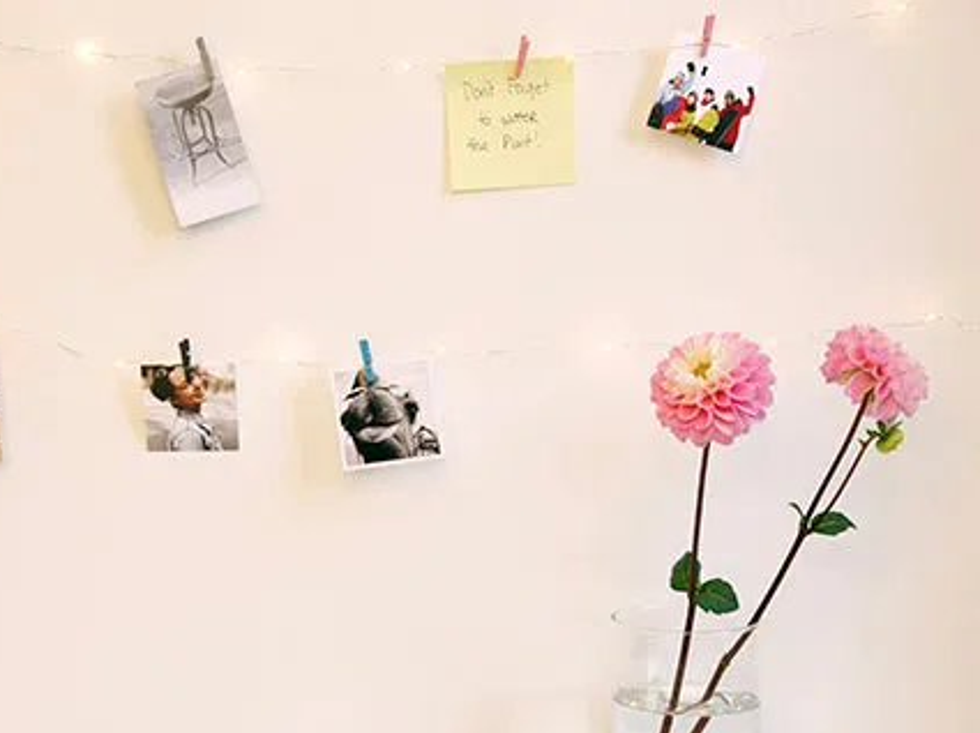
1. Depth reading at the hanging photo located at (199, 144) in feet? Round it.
4
